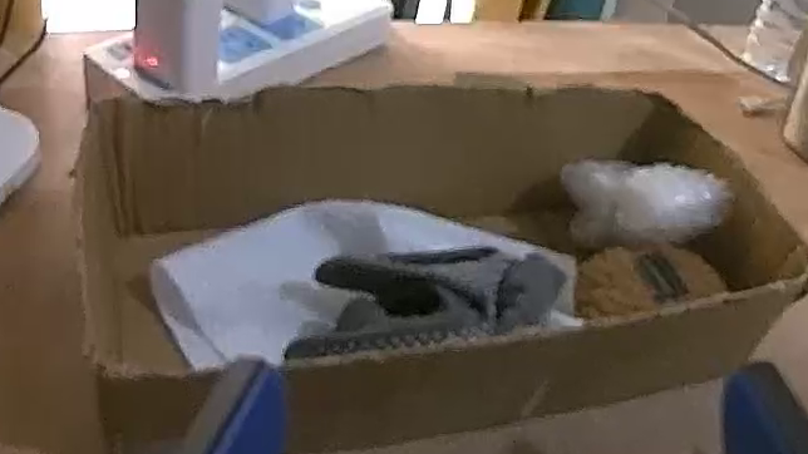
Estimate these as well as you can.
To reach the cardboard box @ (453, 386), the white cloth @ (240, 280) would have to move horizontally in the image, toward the right.
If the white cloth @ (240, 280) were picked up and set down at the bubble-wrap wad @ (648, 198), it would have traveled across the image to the right.
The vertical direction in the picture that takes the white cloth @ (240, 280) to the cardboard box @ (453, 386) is down.
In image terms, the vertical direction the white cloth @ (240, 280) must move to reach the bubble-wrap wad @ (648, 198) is up.
